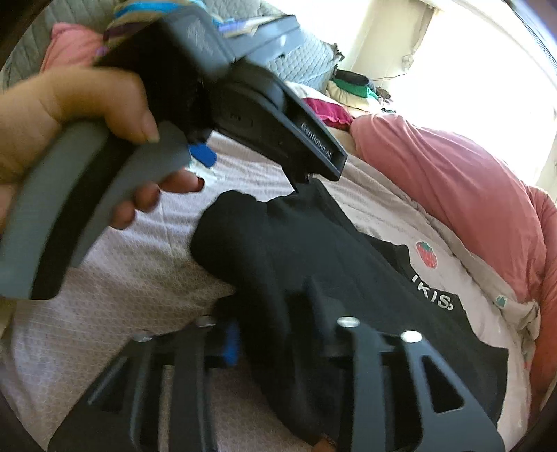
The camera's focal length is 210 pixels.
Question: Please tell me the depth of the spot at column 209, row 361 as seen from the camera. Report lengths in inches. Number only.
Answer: 2.4

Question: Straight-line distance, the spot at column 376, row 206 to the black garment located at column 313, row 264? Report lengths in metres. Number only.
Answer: 0.255

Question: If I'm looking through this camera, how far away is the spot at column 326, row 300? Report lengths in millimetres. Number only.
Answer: 96

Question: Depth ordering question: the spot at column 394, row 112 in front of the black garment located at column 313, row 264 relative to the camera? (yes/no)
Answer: No

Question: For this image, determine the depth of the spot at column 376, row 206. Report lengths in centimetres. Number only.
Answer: 36.0

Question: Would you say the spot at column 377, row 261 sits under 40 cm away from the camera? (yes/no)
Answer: Yes

